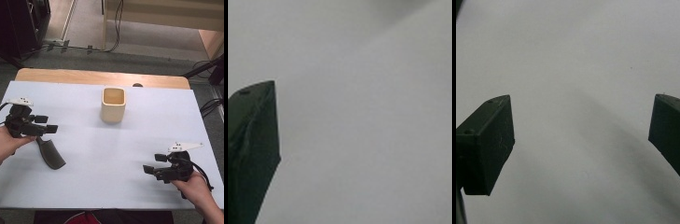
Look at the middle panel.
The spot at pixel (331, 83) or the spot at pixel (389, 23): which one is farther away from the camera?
The spot at pixel (389, 23), it's more distant.

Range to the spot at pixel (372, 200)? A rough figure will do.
Depth: 0.20 m.

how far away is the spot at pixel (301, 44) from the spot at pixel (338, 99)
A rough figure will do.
That's roughly 0.05 m.

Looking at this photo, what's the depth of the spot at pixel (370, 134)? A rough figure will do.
Estimated at 0.21 m.

